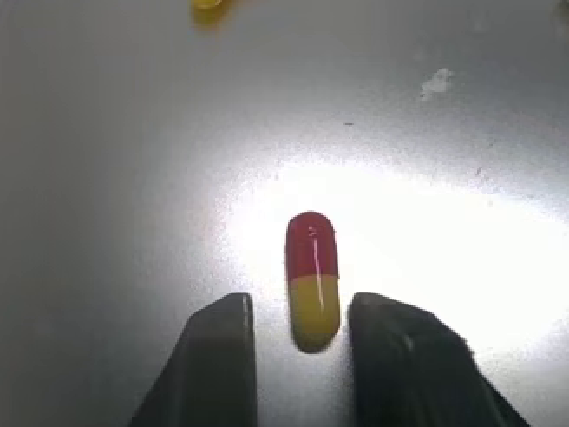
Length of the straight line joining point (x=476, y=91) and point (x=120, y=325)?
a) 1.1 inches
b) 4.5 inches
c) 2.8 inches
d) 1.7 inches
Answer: c)
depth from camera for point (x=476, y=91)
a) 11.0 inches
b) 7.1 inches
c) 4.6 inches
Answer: c)
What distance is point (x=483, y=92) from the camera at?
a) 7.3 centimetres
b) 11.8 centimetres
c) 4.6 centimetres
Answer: b)
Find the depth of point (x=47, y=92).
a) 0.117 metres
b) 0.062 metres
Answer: a)
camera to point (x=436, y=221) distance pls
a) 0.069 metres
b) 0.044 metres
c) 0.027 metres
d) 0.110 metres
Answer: d)
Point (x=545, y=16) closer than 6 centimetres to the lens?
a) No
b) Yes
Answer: a)
